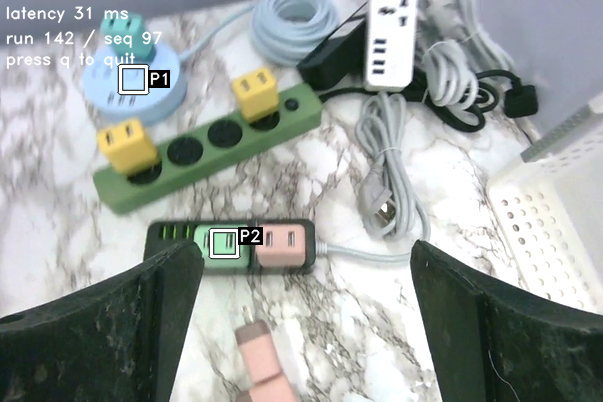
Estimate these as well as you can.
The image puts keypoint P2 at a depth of 29.4 centimetres.
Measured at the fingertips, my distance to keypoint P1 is 36.9 centimetres.
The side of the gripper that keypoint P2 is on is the left.
